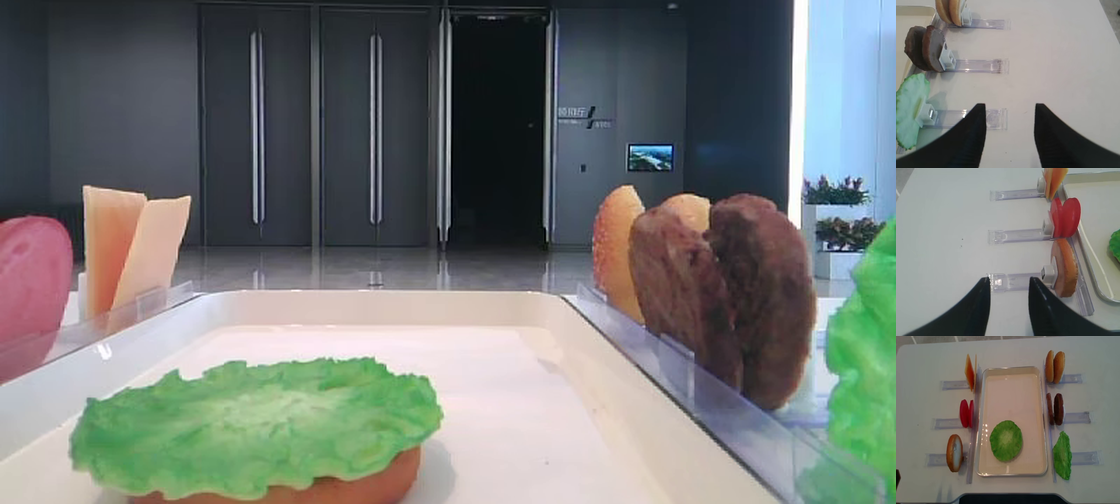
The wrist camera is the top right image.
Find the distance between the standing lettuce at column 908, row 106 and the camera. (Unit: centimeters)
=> 25.4 centimeters
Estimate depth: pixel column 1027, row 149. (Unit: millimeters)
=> 288 millimeters
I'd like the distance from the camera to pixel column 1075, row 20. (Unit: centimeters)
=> 48.3 centimeters
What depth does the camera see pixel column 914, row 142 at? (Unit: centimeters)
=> 26.4 centimeters
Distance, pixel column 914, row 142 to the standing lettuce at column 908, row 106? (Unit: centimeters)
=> 5.3 centimeters
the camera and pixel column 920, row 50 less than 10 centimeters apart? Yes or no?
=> no
